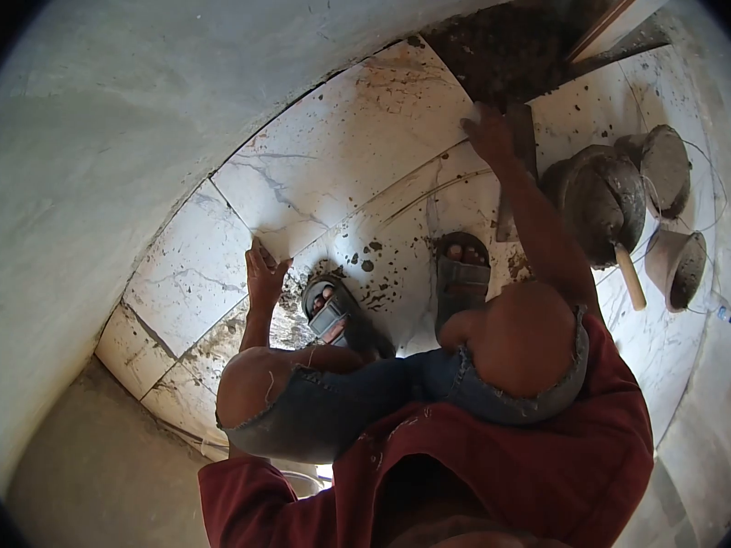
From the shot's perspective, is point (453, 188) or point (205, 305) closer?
point (453, 188)

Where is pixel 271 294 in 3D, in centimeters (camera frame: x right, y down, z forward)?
(-17.8, 3.7, 51.2)

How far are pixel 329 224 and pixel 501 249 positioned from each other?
360 mm

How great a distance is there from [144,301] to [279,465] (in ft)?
2.102

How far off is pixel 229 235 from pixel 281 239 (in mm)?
123

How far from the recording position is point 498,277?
0.574 metres

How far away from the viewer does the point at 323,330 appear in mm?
579

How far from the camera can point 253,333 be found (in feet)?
1.535

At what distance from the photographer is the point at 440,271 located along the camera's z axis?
0.545 metres

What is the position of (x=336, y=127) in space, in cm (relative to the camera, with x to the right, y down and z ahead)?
(-5.5, -26.7, 46.0)

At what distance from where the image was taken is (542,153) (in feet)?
1.506

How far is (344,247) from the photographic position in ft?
1.833

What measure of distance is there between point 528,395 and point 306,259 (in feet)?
1.609

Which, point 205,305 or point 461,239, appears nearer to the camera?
point 461,239

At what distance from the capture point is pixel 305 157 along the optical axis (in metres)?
0.483

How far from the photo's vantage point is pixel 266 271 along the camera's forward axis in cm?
51.6

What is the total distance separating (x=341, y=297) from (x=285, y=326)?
0.181 metres

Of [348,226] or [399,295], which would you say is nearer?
[348,226]

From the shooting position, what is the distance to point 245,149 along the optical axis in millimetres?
478

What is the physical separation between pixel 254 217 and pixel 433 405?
18.50 inches

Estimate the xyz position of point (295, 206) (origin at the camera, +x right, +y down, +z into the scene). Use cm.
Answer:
(-13.5, -13.2, 52.1)
